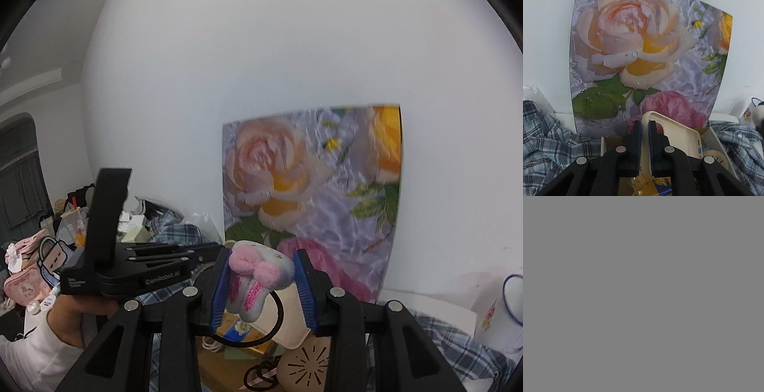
<question>What depth does the camera see the poster seen at 649,50 at? Tell me briefly.</question>
<answer>About 19.3 cm from the camera.</answer>
<question>Guess how far the box seen at 624,190 is from the lens. Tell me briefly.</question>
<answer>The depth is 17.6 cm.</answer>
<question>Relative to pixel 693,188, how far back does pixel 587,15 sit? Tell me briefly.</question>
<answer>Roughly 10.6 cm farther from the camera.</answer>
<question>Distance from pixel 693,188 to pixel 688,93? Tell me briefly.</question>
<answer>I'd say 20.6 cm.</answer>
